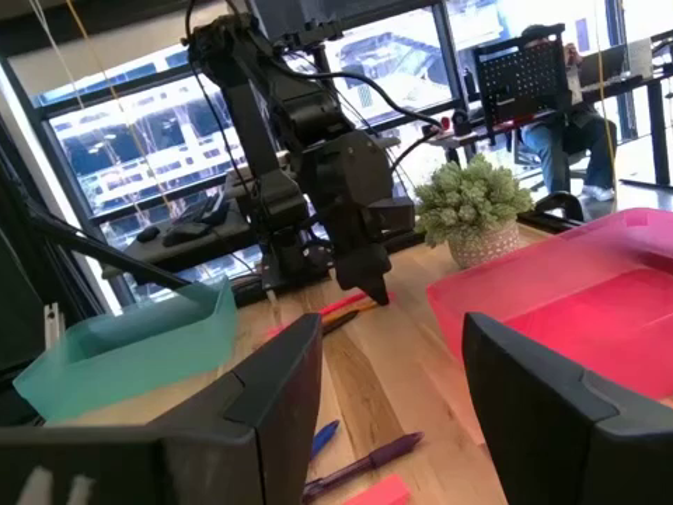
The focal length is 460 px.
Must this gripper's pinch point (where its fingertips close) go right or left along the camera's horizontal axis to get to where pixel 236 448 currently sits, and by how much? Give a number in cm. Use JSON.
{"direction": "left", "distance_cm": 2.6}

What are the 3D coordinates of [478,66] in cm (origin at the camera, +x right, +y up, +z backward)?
(71.6, 93.3, -225.9)

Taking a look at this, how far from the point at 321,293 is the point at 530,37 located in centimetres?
217.3

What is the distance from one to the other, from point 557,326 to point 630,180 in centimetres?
349.0

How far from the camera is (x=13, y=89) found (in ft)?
10.209

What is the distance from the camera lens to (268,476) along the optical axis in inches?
2.50

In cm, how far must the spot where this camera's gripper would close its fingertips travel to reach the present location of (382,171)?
40.0

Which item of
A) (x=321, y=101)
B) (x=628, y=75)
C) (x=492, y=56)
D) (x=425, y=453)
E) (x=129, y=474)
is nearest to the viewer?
(x=129, y=474)

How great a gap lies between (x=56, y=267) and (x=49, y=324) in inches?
3.35

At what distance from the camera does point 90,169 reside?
341.5 centimetres

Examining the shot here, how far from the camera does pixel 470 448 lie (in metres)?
0.324

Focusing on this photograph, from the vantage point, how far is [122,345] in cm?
71.0

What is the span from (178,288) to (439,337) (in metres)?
0.439

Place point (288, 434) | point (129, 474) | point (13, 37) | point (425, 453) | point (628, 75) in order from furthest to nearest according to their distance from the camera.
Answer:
1. point (13, 37)
2. point (628, 75)
3. point (425, 453)
4. point (288, 434)
5. point (129, 474)

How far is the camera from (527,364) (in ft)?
0.252

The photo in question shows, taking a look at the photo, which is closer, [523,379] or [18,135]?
[523,379]

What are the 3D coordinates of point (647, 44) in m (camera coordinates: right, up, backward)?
(1.763, 1.183, -2.503)

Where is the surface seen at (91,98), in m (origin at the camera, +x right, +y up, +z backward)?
(-1.745, 1.097, -3.305)

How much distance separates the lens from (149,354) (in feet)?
1.819

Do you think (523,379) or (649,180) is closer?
(523,379)

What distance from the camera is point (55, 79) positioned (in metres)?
3.189

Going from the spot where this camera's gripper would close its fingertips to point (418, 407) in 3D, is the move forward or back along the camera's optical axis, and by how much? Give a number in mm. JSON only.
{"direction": "forward", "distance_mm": 276}

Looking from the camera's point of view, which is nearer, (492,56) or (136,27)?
(492,56)

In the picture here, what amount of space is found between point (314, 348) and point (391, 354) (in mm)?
399

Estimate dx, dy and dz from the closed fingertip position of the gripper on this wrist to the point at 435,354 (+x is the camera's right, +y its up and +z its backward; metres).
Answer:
(0.084, -0.082, -0.342)

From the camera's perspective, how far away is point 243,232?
1085mm

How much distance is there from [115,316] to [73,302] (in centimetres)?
6.9
